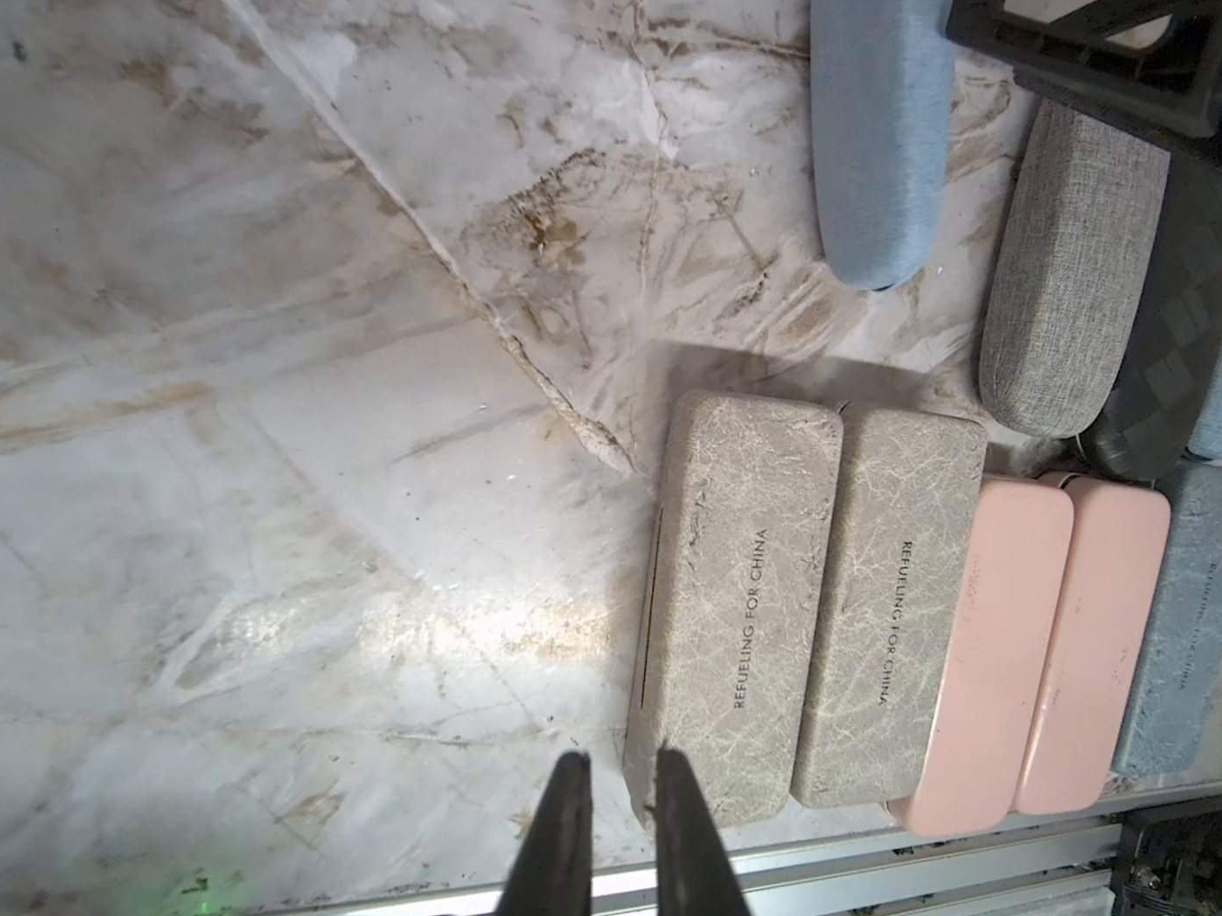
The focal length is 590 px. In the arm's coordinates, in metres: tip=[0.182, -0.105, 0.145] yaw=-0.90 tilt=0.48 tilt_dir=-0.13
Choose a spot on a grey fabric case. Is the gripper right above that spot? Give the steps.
Grey fabric case: pixel (1093, 178)
Going straight down, the gripper lands at: (501, 540)
Error right in the picture ≈ 0.242 m
Error up in the picture ≈ 0.132 m
Picture right, in the arm's axes = (cos(yaw), sin(yaw)) = (cos(-0.90), sin(-0.90)) = (0.622, -0.783)
Picture up, in the arm's axes = (-sin(yaw), cos(yaw)) = (0.783, 0.622)
Move = error right × picture right + error up × picture up = 0.242 × (0.622, -0.783) + 0.132 × (0.783, 0.622) = (0.254, -0.107) m
Target = tip + move = (0.182, -0.105) + (0.254, -0.107) = (0.436, -0.212) m
Distance to move = √(0.254² + (-0.107)²) = 0.276 m
Lined up (within 0.02 m)? 0.276 ≥ 0.02, so no
